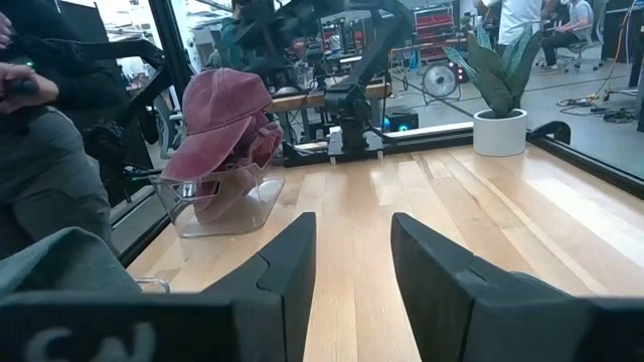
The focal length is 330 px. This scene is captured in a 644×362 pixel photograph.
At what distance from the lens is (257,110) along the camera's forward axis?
47.2 centimetres

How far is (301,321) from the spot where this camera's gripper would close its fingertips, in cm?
3.6

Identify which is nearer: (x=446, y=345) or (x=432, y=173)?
(x=446, y=345)

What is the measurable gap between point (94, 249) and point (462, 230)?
39.7cm

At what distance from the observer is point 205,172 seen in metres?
0.44

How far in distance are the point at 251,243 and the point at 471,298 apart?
1.469 ft

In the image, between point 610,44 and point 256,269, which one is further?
point 610,44

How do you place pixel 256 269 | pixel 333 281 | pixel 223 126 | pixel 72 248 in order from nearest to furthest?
pixel 256 269 < pixel 72 248 < pixel 333 281 < pixel 223 126

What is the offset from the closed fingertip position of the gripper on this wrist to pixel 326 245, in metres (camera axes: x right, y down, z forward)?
(-0.002, 0.067, 0.332)

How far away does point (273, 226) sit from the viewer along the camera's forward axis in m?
0.52

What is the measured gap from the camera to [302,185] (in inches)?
26.12

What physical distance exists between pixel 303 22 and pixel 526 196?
0.47 meters

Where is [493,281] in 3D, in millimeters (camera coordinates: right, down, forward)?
(34, 19, 64)

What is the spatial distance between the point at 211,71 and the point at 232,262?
0.29 meters

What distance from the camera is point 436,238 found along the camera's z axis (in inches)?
3.34

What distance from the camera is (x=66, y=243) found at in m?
0.17

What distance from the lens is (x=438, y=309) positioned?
72 millimetres

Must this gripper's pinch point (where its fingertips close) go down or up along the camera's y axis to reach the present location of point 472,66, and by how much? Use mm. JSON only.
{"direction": "up", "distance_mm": 236}

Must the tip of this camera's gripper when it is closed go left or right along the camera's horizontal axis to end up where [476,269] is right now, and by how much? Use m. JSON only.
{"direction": "right", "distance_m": 0.022}

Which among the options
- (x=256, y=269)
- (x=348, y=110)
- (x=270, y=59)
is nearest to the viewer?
(x=256, y=269)

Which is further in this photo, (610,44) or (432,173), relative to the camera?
(610,44)

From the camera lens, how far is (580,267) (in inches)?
12.84

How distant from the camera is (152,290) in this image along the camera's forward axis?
41.2cm

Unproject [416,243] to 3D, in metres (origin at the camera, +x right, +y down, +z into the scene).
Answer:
(0.024, 0.016, 0.083)

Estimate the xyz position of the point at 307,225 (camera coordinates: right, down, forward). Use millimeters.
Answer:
(-4, 12, 93)

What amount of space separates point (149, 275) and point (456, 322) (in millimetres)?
475

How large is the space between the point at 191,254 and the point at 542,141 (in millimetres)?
696
